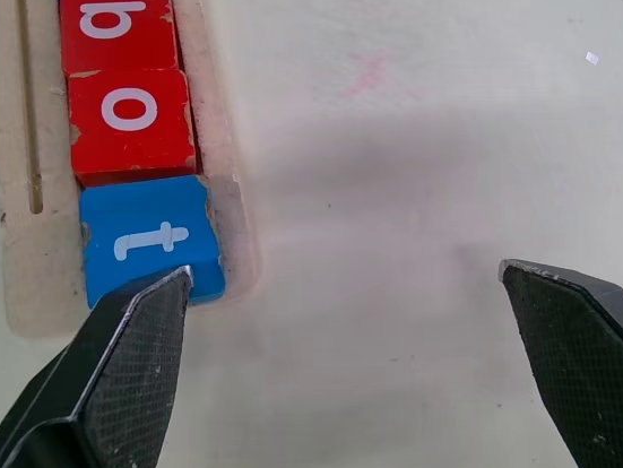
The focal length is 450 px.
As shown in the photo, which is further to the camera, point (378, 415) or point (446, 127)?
point (446, 127)

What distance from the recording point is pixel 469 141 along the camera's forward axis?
14.0 centimetres

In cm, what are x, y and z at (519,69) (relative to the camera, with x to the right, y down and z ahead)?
(7.2, -5.7, 15.5)

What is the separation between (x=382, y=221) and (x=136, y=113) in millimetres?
73

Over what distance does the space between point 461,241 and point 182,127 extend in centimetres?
8.3

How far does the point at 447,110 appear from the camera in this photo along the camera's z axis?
144mm

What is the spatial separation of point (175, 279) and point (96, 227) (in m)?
0.03

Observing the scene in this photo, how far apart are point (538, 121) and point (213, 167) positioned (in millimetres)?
106

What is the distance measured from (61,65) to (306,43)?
2.88 inches

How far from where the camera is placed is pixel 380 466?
0.335 ft

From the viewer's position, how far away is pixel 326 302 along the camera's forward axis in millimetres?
114

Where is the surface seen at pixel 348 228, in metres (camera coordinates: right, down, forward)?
(0.010, -0.001, 0.123)

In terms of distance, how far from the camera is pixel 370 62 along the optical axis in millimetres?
147

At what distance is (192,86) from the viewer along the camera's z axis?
0.13m

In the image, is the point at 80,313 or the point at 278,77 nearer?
the point at 80,313

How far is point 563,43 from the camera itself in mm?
163

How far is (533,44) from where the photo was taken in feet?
0.53

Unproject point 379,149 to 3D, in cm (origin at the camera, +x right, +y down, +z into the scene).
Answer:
(2.0, -2.5, 13.5)

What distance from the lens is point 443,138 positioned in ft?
0.46
